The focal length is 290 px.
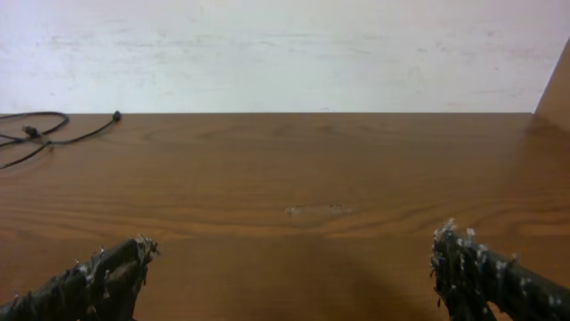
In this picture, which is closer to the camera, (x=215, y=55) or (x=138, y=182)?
(x=138, y=182)

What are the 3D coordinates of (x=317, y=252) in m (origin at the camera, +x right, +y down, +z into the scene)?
(0.037, 0.099, 0.306)

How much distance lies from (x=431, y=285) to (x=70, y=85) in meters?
0.705

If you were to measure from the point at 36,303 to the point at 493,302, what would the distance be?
10.1 centimetres

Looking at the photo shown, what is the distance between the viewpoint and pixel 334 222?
343 mm

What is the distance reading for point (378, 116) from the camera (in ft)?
1.987

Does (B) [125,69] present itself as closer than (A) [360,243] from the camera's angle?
No

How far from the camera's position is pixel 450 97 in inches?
23.84

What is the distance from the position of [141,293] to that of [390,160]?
1.246 ft

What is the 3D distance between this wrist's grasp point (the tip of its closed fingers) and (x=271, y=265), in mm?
211

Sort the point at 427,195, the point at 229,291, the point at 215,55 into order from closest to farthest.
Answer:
the point at 229,291 < the point at 427,195 < the point at 215,55

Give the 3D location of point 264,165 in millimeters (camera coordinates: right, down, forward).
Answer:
(-27, 10, 446)

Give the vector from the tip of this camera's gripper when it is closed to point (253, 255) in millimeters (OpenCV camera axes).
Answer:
(-30, 66, 207)

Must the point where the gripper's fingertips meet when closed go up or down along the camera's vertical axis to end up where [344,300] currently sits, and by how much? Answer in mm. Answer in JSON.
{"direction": "down", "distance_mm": 93}

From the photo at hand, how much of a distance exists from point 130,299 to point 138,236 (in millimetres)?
262

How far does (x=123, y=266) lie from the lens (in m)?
0.086

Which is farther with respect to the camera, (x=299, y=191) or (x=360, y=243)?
(x=299, y=191)

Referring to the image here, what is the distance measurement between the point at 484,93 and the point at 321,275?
0.559m

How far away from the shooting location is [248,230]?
1.091 ft

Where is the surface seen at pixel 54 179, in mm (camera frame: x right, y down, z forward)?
(-327, 30, 411)

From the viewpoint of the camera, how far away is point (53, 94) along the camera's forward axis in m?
0.592

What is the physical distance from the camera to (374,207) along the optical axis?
14.42 inches

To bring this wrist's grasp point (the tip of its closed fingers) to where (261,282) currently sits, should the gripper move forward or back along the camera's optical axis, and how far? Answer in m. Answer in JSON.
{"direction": "forward", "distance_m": 0.181}

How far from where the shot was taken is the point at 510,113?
622mm

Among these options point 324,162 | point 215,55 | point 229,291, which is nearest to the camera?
point 229,291

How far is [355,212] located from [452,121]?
1.219 feet

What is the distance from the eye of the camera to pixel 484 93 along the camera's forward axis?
23.66 inches
